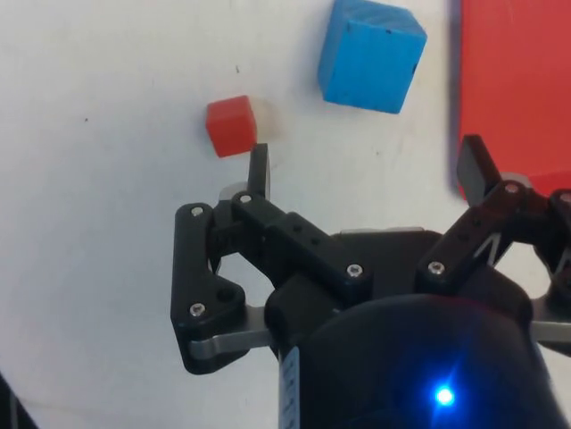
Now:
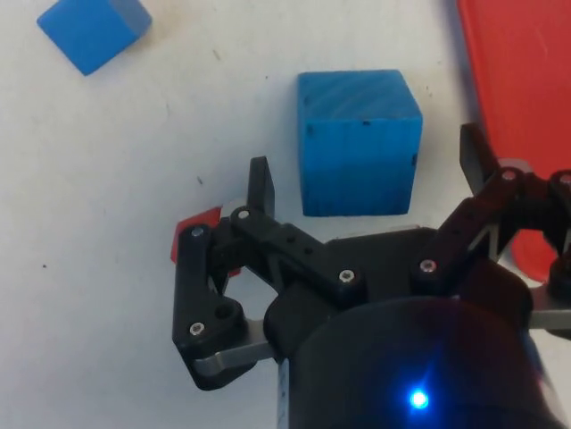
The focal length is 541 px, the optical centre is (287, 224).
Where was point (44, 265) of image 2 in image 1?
[85, 119]
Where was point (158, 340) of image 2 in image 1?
[161, 210]
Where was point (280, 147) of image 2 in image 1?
[307, 54]
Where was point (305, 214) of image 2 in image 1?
[325, 99]
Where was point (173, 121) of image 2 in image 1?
[231, 13]
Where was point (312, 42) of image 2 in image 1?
out of view
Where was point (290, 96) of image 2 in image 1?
[325, 13]
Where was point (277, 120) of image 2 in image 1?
[311, 30]
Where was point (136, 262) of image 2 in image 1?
[164, 132]
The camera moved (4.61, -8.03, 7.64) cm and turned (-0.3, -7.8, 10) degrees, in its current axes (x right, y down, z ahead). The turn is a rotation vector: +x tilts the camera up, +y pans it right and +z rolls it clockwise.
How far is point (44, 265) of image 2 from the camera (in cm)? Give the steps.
Same point in image 1: (85, 119)
Lens distortion: small
Without the rotation = (85, 119) rotated by (0.3, 7.8, -10) degrees = (150, 149)
Shift in y = 149 - 265 = -116 px
Pixels from centre = 149 - 224 = -75 px
Depth = (focal length · move down - pixels from centre · move ahead) / shift = (541 · (-8.03) - (-75) · 7.64) / (-116) = (-4344.23 - (-573)) / (-116) = -3771.23 / (-116) = 32.5 cm
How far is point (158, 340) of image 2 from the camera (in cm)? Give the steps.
Same point in image 1: (161, 210)
Lens distortion: small
Without the rotation = (161, 210) rotated by (0.3, 7.8, -10) degrees = (236, 223)
Shift in y = 223 - 340 = -117 px
Pixels from centre = 223 - 224 = -1 px
Depth = (focal length · move down - pixels from centre · move ahead) / shift = (541 · (-8.03) - (-1) · 7.64) / (-117) = (-4344.23 - (-7.64)) / (-117) = -4336.59 / (-117) = 37.1 cm
